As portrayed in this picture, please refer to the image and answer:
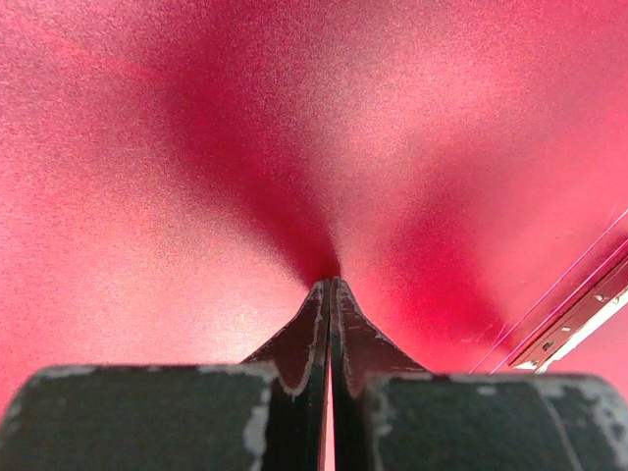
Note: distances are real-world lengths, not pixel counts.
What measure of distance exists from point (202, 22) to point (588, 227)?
0.541 ft

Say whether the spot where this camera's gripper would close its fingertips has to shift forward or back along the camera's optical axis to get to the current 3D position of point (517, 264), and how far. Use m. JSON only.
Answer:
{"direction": "forward", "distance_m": 0.026}

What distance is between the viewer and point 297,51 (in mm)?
96

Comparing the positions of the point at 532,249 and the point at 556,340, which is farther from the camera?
the point at 556,340

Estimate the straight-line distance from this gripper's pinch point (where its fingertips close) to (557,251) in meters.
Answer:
0.104

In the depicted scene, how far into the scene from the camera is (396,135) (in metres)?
0.117

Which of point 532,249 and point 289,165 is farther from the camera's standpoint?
point 532,249

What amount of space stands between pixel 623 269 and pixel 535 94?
0.418ft

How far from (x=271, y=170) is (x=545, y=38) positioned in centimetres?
8.0

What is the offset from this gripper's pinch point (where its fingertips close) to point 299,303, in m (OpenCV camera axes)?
(-0.010, 0.006, 0.006)

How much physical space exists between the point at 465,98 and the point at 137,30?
0.269 ft

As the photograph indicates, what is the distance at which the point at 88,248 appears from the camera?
11.7cm

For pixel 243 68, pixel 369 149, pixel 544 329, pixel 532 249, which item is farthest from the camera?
pixel 544 329

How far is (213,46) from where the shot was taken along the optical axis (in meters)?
0.091

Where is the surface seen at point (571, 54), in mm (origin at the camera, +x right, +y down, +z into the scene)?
(71, -50, 114)

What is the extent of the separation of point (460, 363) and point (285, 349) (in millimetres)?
164

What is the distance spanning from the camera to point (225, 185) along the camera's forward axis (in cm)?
11.4

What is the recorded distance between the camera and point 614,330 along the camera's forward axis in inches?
9.64

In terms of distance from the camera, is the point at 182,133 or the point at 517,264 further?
the point at 517,264

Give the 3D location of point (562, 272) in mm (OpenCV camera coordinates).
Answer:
(114, 17, 189)

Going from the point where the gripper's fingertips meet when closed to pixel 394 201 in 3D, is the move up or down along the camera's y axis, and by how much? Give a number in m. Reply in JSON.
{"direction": "up", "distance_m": 0.030}

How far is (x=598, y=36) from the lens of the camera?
112mm

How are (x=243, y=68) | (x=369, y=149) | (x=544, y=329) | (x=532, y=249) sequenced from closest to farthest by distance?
1. (x=243, y=68)
2. (x=369, y=149)
3. (x=532, y=249)
4. (x=544, y=329)

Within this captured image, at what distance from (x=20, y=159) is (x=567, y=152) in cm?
15.7

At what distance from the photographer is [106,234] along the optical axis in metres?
0.115

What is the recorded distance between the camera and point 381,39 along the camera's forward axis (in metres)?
0.098

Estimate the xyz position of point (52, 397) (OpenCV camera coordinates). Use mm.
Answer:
(-20, 12, 33)
